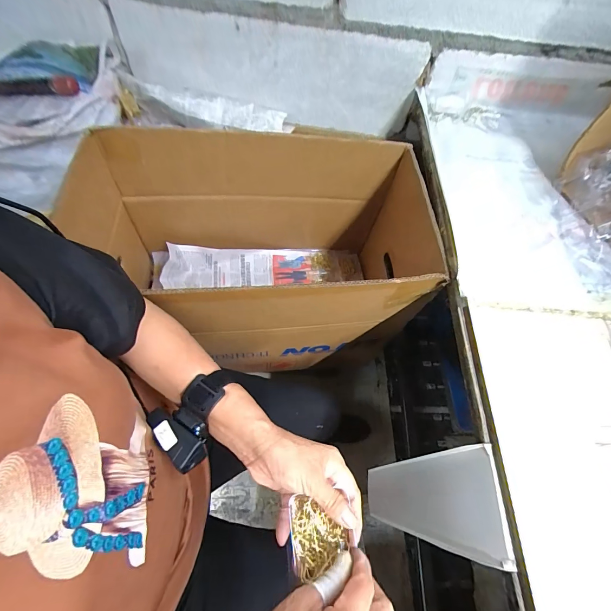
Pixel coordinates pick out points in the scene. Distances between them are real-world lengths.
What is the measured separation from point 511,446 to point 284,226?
24.99 inches

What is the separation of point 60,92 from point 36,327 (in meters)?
0.53

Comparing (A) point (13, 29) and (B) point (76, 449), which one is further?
(A) point (13, 29)

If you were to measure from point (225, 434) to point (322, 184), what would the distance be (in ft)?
1.80

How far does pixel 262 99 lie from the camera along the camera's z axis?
691 mm

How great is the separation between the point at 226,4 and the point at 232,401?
0.66m

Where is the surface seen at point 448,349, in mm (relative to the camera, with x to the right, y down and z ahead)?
(521, 159, 1171)

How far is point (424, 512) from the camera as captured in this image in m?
0.39

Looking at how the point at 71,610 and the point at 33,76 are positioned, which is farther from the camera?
the point at 33,76

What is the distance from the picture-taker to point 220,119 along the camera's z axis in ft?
2.17

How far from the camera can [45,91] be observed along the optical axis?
555 mm

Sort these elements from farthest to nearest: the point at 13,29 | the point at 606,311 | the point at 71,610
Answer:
1. the point at 13,29
2. the point at 606,311
3. the point at 71,610

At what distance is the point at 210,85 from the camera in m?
0.66

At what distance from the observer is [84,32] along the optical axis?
1.983 ft

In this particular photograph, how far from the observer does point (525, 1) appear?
21.33 inches

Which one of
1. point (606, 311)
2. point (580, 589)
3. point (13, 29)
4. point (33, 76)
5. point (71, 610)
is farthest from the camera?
point (13, 29)

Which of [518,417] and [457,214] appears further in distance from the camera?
[457,214]

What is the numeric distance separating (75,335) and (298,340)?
0.43m

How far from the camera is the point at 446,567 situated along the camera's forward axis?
916 mm

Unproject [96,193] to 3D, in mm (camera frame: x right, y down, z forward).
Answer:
(-402, -217, 619)

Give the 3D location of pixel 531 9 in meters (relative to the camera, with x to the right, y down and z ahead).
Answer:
(0.388, -0.508, 0.551)

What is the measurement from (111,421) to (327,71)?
0.69m

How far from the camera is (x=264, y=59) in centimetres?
61.4
